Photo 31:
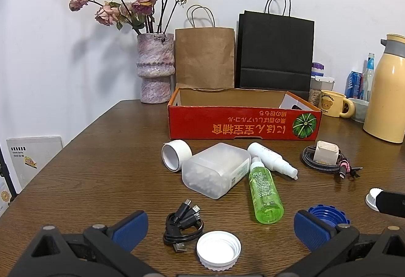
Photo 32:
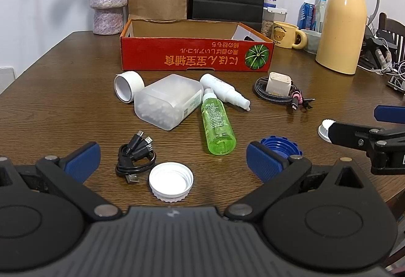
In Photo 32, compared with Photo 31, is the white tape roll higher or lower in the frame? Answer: higher
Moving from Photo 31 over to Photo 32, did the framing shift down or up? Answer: down
